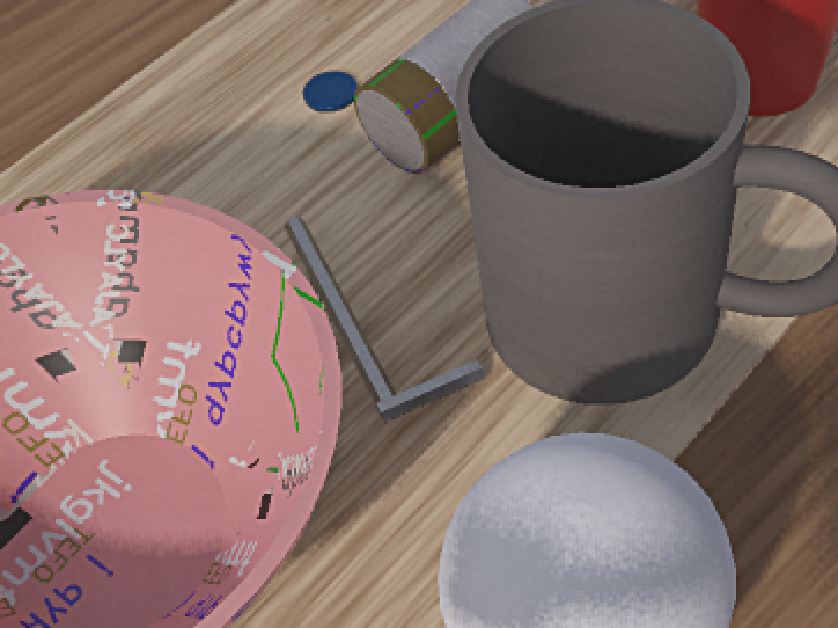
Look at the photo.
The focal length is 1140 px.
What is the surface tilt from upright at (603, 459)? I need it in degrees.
62 deg
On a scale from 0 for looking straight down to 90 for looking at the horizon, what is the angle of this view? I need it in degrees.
39 deg
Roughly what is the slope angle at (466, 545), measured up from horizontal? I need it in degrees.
50 deg
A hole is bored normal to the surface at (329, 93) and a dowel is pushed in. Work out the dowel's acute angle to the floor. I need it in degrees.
89 deg
